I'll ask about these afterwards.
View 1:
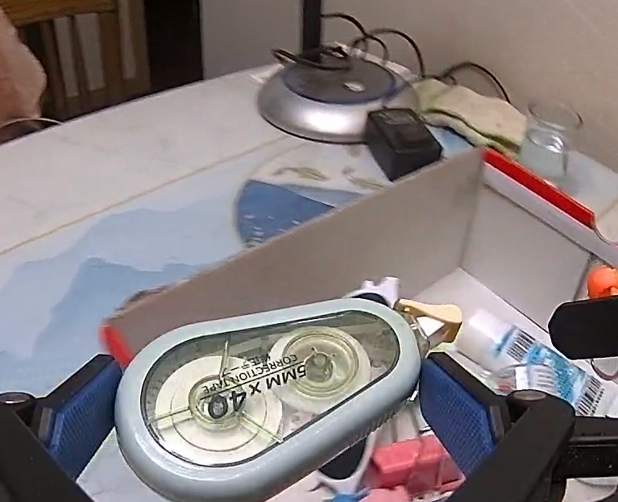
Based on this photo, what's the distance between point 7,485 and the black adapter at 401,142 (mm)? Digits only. 508
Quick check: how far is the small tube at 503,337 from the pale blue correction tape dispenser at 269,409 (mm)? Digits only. 274
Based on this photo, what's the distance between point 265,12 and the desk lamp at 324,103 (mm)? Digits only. 515
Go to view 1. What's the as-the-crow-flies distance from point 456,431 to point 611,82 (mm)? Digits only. 642
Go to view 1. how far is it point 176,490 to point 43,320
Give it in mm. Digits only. 332
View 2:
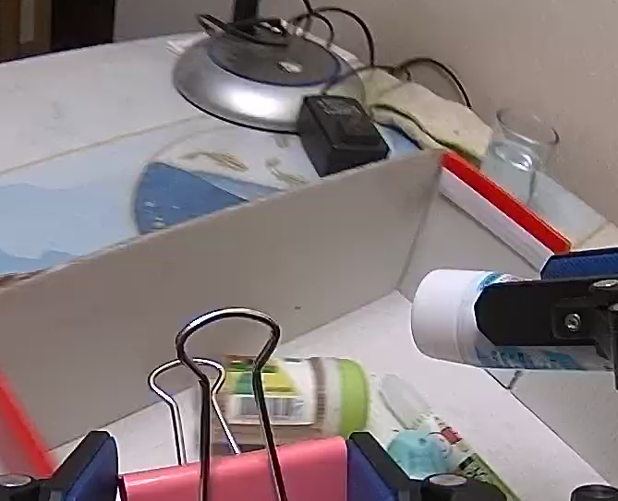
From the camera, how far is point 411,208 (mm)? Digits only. 406
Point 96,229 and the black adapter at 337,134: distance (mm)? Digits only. 199
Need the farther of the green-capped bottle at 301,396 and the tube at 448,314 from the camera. green-capped bottle
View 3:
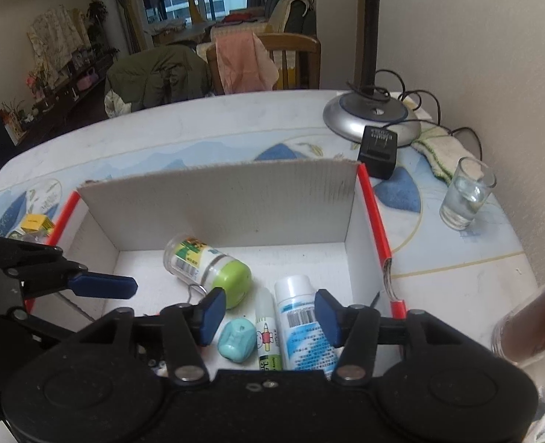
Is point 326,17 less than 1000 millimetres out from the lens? no
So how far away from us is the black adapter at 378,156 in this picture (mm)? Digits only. 335
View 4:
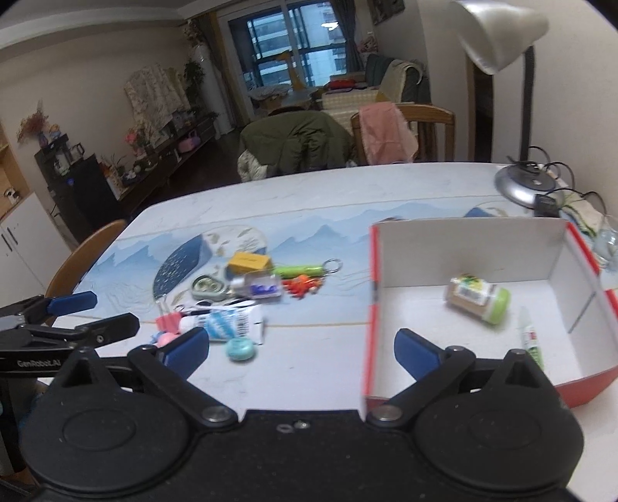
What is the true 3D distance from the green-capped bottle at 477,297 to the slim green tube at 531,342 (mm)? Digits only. 92
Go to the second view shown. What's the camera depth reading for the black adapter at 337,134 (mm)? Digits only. 531
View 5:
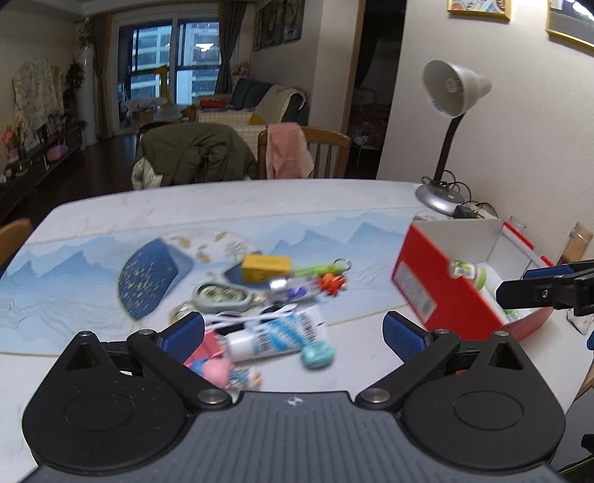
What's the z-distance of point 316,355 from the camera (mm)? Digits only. 297
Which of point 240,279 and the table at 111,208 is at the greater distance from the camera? table at 111,208
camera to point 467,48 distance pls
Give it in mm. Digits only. 674
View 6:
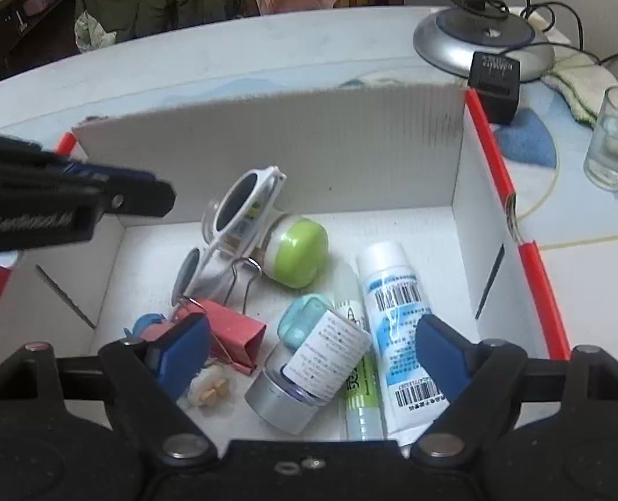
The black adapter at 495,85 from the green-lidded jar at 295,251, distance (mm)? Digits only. 252
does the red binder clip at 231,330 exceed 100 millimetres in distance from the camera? yes
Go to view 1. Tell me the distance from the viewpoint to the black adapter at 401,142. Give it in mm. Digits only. 544
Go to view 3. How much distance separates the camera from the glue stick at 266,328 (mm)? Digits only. 221
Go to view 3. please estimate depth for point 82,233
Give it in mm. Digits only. 232
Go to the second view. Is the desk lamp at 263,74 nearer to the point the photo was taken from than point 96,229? no
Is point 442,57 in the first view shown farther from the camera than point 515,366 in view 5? yes
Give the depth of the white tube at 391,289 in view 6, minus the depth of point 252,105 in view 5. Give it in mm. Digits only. -2697
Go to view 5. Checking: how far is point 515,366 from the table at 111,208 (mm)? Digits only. 705
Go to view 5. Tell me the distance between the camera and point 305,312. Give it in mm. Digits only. 339
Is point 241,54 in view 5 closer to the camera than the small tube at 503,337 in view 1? no
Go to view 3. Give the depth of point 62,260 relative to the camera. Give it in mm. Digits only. 147
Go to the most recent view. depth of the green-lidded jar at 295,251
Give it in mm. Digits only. 266
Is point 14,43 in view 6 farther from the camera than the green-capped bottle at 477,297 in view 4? yes
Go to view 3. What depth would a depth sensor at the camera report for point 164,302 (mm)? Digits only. 260
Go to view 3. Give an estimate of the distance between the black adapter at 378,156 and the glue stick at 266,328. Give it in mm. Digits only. 256
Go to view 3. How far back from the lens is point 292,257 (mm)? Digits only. 286
